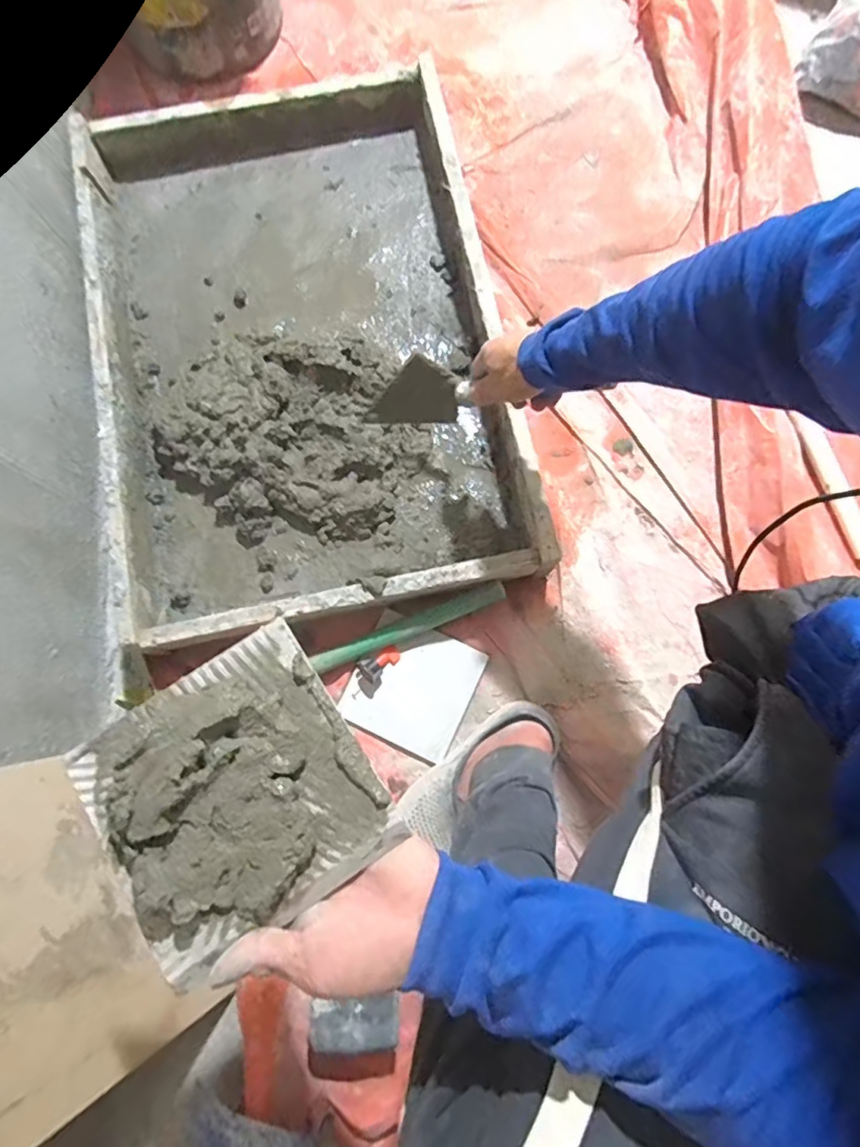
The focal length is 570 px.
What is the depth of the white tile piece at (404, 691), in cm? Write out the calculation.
Endpoints: (439, 634), (385, 743)
Physical size ≈ 15.2 cm
Size in the image = √((439 - 385)² + (743 - 634)²) = 122 px
Distance from the camera = focal length × physical size / size in the image = 570 × 15.2 / 122 = 71.0 cm
